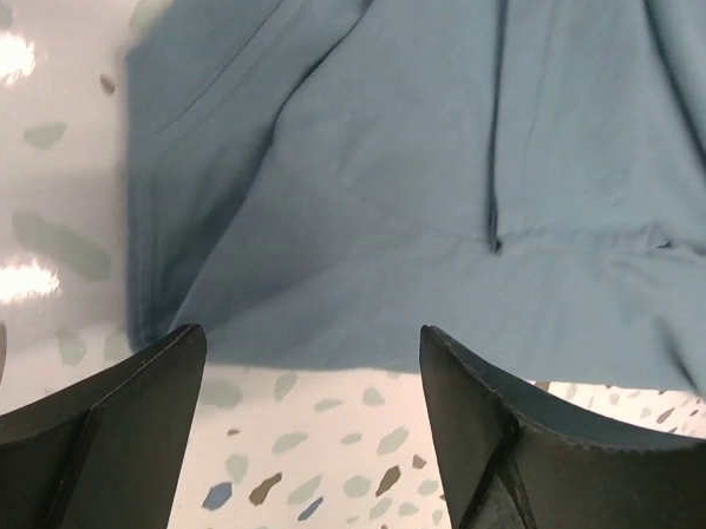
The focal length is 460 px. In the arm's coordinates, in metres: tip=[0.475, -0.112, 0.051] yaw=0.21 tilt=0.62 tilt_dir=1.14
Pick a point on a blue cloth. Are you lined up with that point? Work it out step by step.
Blue cloth: at (377, 154)
Where the gripper would land if lowered straight down: (276, 289)
Gap right in the picture ≈ 0.041 m
Gap up in the picture ≈ 0.050 m
Picture right, in the arm's axes = (cos(yaw), sin(yaw)) = (cos(0.21), sin(0.21)) = (0.978, 0.208)
Picture up, in the arm's axes = (-sin(yaw), cos(yaw)) = (-0.208, 0.978)
Move = gap right × picture right + gap up × picture up = 0.041 × (0.978, 0.208) + 0.050 × (-0.208, 0.978) = (0.030, 0.057) m
Goal = tip + move = (0.475, -0.112) + (0.030, 0.057) = (0.505, -0.055) m
Distance to move = √(0.030² + 0.057²) = 0.064 m
Lined up (within 0.02 m)? 0.064 ≥ 0.02, so no
